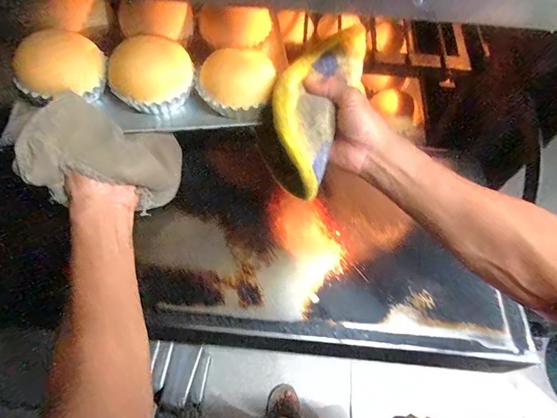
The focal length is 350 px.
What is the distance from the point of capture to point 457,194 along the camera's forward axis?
346mm

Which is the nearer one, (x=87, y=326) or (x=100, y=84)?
(x=87, y=326)

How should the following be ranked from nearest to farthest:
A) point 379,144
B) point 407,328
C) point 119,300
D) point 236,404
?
point 119,300 < point 379,144 < point 407,328 < point 236,404

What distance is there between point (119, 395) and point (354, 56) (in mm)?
406

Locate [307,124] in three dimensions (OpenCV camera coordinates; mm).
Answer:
(31, -90, 374)

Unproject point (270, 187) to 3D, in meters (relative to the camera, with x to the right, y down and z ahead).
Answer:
(-0.011, -0.029, 0.483)

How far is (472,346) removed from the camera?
404mm

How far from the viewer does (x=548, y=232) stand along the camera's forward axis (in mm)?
311

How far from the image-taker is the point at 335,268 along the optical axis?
1.464 feet

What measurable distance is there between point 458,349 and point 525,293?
0.388 ft

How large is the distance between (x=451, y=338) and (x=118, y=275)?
37.5cm

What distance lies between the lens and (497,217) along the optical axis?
1.080 ft

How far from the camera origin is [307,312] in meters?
0.418

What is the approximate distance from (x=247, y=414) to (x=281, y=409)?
0.377ft

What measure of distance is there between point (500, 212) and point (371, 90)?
410mm

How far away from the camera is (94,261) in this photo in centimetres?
33.3

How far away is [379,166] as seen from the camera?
0.377 m

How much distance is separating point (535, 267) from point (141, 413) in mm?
359

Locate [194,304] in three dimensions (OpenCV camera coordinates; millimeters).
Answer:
(-100, 114, 416)

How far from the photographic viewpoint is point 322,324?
0.413 meters

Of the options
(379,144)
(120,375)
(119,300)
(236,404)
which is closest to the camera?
(120,375)

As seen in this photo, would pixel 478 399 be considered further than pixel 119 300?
Yes

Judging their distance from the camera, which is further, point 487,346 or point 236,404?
point 236,404
